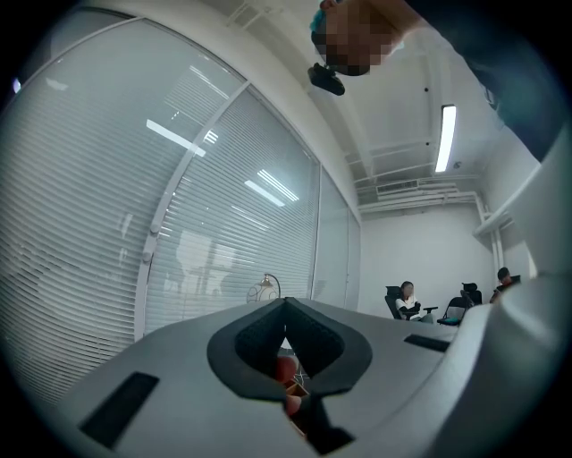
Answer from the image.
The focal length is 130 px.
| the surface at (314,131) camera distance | 147.0 cm. |
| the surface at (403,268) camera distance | 219.8 cm. |
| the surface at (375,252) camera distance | 260.7 cm. |
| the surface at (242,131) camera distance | 69.5 cm. |
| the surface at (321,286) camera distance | 117.1 cm. |
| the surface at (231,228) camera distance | 61.0 cm. |
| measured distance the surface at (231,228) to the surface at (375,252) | 303.4 cm. |
